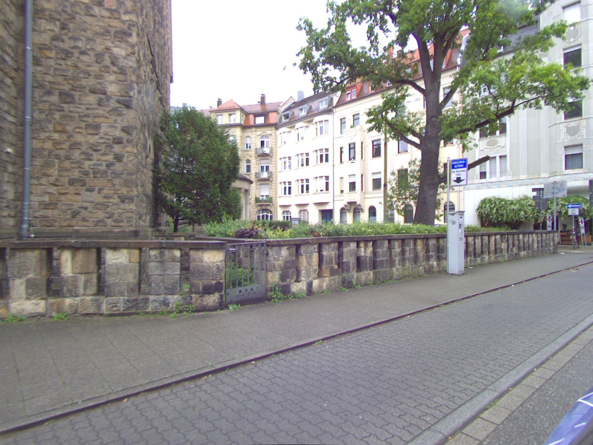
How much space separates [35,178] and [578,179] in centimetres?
3260

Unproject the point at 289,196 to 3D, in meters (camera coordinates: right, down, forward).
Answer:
(-0.99, -3.62, 52.82)

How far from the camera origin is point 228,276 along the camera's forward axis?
701 cm

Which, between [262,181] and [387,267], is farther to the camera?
[262,181]

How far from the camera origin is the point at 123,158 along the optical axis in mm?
8456

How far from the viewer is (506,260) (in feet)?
45.4

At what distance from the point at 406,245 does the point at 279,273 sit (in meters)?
4.30

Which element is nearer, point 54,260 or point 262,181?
point 54,260

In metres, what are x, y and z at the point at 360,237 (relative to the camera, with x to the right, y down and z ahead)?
(1.43, 0.33, 8.25)

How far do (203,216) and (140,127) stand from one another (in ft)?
13.3

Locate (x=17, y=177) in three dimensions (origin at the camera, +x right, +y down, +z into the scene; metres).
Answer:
(-6.01, -0.93, 7.87)

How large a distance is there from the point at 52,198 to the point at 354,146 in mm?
38134

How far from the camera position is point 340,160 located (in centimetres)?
4594

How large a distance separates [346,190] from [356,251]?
36.3 metres

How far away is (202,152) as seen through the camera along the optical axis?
12.6 meters

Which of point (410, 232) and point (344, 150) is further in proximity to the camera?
point (344, 150)

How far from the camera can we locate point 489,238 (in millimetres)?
12922

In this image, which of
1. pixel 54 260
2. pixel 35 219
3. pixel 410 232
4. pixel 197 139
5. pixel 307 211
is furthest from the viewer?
pixel 307 211

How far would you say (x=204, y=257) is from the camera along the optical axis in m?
5.77

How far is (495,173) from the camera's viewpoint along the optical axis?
106 feet

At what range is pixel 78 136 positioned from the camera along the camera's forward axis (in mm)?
8226

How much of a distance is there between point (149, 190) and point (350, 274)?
762 centimetres

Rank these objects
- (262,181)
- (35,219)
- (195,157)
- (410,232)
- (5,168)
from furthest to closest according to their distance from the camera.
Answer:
(262,181) > (195,157) > (410,232) > (35,219) > (5,168)
